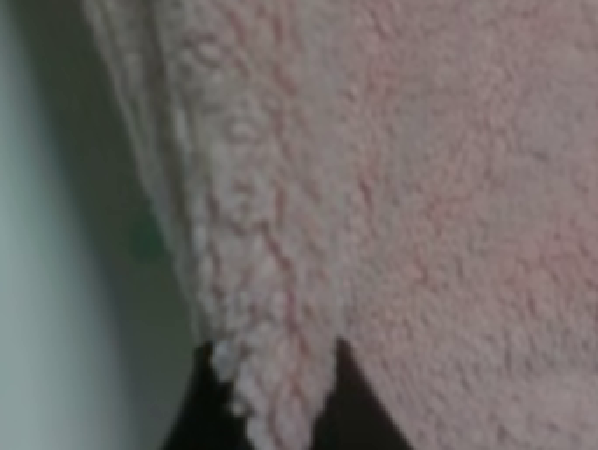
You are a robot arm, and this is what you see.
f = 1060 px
distance from camera to the point at x=570, y=370 in metres? 0.172 meters.
Depth reading at the point at x=20, y=74 in metres? 0.146 meters.
How far apart are the point at x=570, y=370 and the point at x=70, y=223 in real space, point to point in metres? 0.081 meters.
